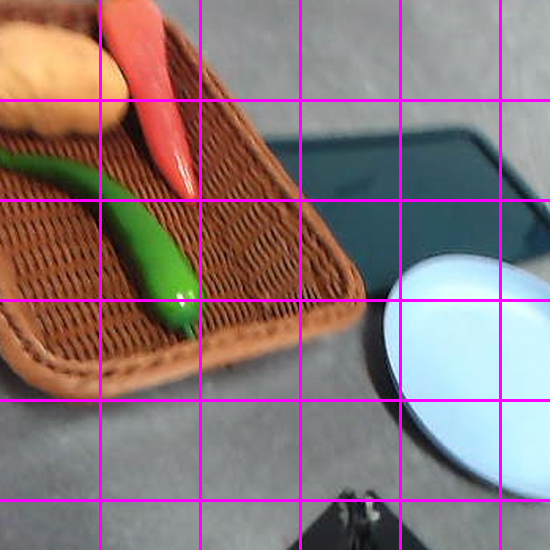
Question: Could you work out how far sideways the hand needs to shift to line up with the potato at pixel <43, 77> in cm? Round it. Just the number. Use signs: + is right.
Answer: -18

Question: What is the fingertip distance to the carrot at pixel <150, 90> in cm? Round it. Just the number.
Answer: 40

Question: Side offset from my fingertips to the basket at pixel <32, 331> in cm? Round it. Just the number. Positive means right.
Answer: -14

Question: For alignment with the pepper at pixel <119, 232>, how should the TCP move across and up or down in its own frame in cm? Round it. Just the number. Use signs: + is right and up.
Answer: -13, 0

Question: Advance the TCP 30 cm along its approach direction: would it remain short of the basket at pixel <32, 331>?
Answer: no

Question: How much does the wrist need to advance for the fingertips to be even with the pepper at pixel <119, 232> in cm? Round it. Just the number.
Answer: 29

